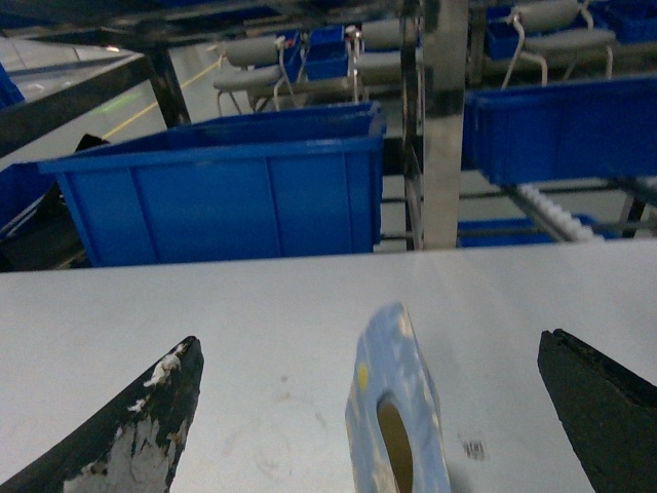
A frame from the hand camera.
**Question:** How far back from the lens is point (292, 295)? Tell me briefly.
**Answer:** Its depth is about 45.4 centimeters.

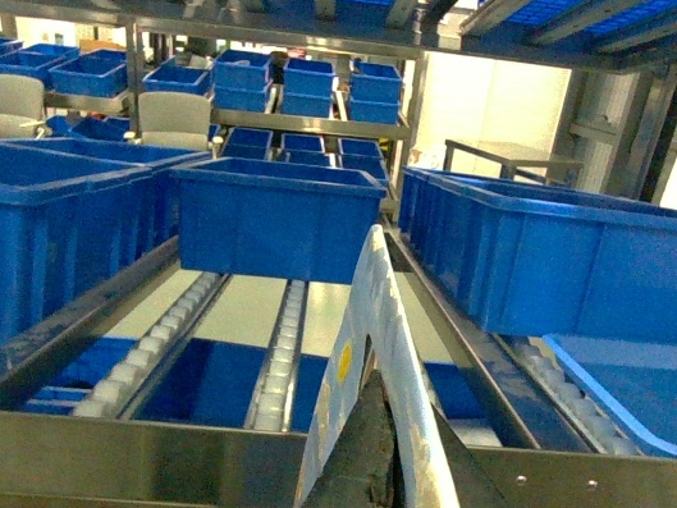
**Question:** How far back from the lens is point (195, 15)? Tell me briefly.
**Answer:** Its depth is about 108.7 centimeters.

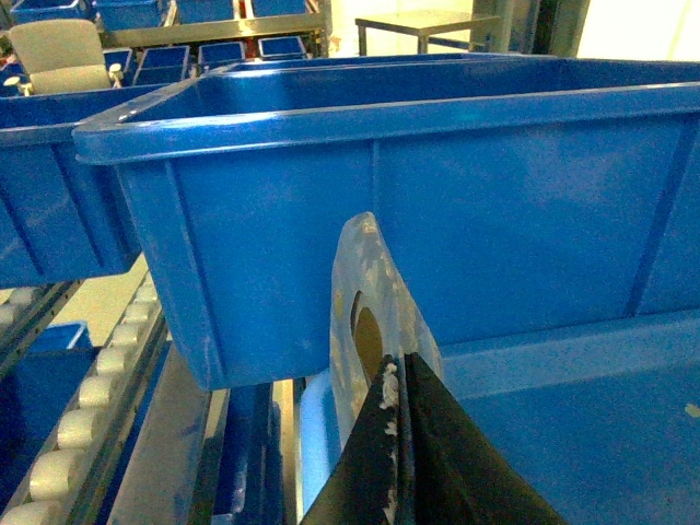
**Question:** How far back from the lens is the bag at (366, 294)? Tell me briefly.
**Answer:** Its depth is about 13.4 centimeters.

